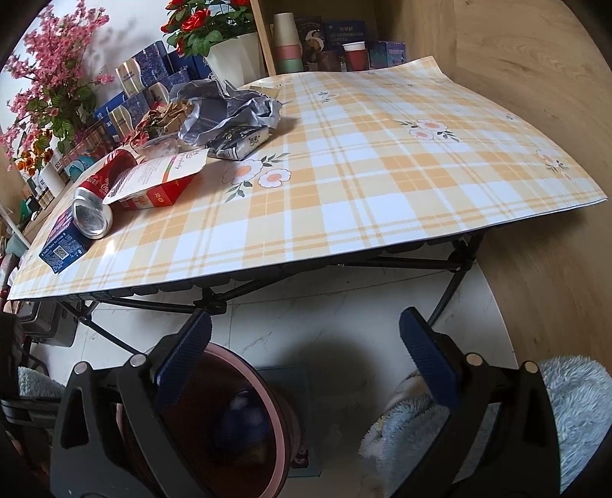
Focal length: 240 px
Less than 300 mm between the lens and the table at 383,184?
yes
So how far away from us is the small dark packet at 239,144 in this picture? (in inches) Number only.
8.2
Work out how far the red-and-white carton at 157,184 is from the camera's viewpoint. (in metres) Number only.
0.156
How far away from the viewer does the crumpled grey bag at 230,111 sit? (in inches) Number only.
9.3
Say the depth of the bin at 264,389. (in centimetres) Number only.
21.3
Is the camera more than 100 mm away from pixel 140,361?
no
